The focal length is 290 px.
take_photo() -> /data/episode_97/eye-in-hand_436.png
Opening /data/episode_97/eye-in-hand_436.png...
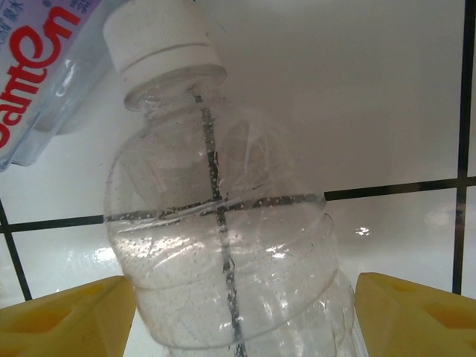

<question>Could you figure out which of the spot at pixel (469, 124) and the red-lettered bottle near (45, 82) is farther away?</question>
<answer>The spot at pixel (469, 124).</answer>
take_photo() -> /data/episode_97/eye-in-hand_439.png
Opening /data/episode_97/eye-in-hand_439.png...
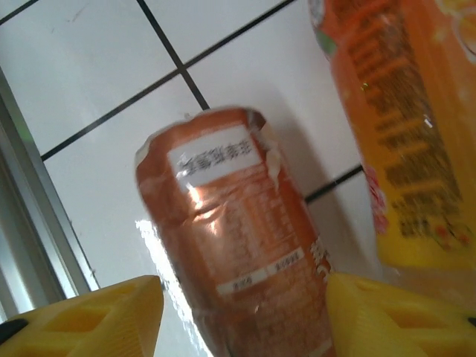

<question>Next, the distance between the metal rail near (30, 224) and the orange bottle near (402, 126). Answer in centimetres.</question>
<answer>About 19.0 cm, straight-line.</answer>
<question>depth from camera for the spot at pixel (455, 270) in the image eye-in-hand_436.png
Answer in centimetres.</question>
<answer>Close to 12.8 cm.</answer>
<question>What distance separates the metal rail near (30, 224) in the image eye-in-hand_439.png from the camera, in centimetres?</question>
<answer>The metal rail near (30, 224) in the image eye-in-hand_439.png sits about 16.5 cm away.</answer>
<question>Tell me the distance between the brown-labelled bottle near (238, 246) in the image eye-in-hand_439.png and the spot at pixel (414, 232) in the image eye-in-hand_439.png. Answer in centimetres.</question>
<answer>It comes to 5.7 cm.</answer>
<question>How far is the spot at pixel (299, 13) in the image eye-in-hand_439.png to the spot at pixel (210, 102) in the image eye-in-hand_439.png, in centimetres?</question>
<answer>I'd say 7.0 cm.</answer>
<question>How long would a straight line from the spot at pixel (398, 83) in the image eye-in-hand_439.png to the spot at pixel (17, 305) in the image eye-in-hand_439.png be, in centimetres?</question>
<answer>It comes to 20.7 cm.</answer>
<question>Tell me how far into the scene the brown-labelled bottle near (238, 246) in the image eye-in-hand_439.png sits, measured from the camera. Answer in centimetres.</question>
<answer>Depth: 9.0 cm.</answer>
